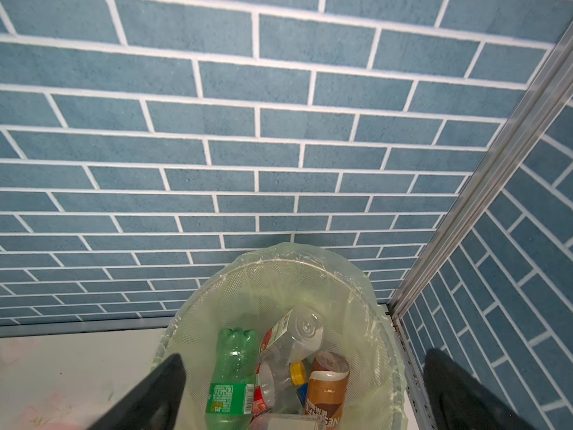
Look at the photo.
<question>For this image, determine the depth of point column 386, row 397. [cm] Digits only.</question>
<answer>25.0</answer>
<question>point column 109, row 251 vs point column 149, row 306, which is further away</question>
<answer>point column 149, row 306</answer>
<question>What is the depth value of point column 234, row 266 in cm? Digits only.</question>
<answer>33.6</answer>
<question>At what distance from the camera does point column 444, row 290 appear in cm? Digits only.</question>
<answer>48.4</answer>
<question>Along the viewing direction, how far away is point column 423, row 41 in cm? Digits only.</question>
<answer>26.3</answer>
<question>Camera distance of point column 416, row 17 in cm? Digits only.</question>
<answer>24.9</answer>
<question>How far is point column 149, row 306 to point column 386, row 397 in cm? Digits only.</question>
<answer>52.6</answer>
